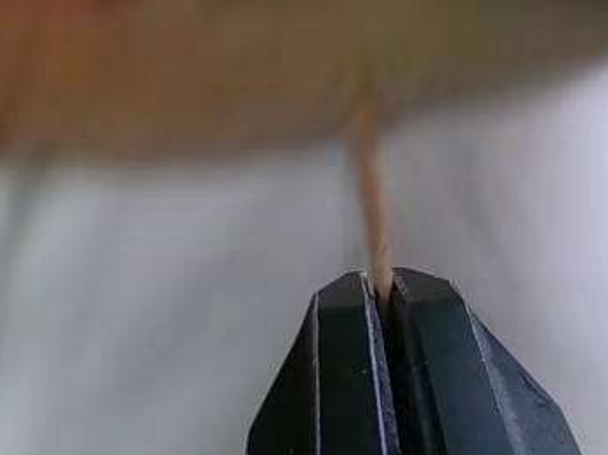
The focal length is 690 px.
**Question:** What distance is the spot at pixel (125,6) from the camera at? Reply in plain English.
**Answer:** Looks like 15.3 centimetres.

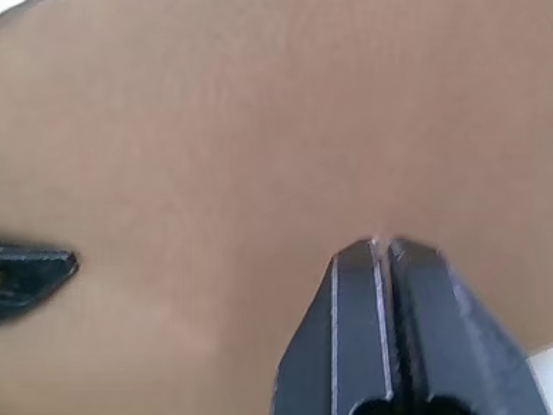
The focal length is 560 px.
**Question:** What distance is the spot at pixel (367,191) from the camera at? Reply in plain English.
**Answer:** Looks like 11.6 centimetres.

